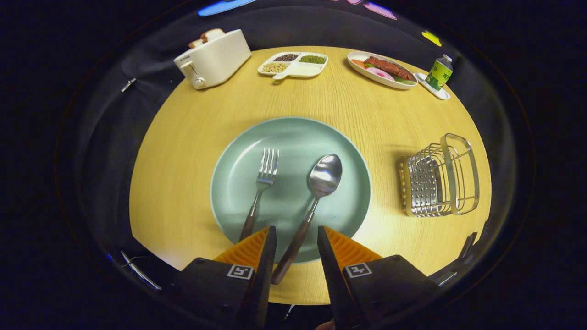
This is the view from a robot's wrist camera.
Need to know if the point at (380, 72) is further from the camera than the fork near (265, 176).
Answer:
Yes.
How far from the camera would you say the pale green plate near (238, 183) is, in mm?
Answer:
Around 202mm.
Tell me how far into the scene the spoon near (323, 176) sits, measured from the camera. Answer in mm.
Answer:
Around 195mm.
